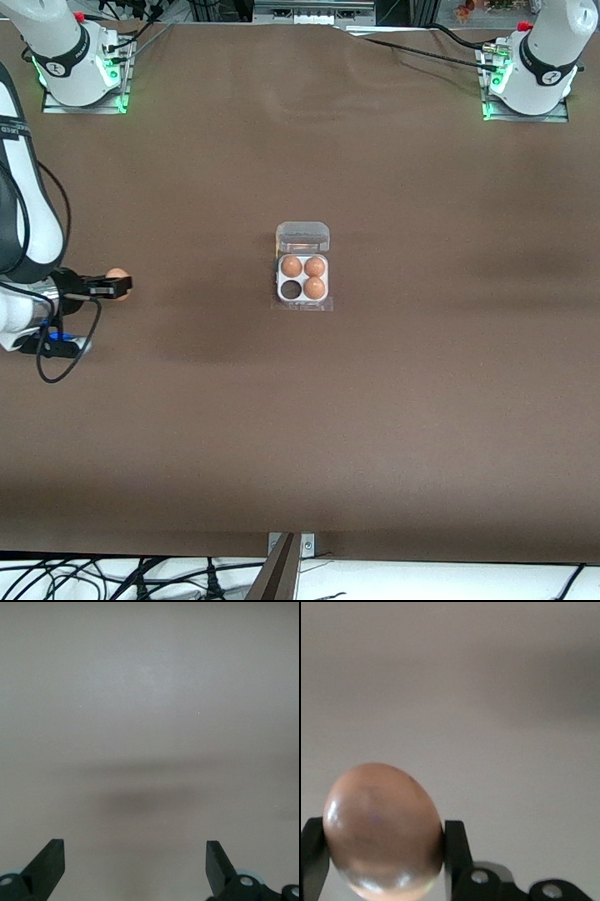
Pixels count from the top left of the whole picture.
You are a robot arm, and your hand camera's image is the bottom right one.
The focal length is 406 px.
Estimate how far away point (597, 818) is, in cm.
31.4
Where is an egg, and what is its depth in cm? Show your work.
Location: (382, 832)
Opposite edges: (351, 769), (417, 900)
Apparent span = √((417 - 351)² + (900 - 769)²) = 147 px
Actual span ≈ 5.5 cm
Depth = focal length · actual span / apparent span = 406 · 5.5 / 147 = 15.2 cm
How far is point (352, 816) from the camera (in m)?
0.145
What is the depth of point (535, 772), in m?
0.307
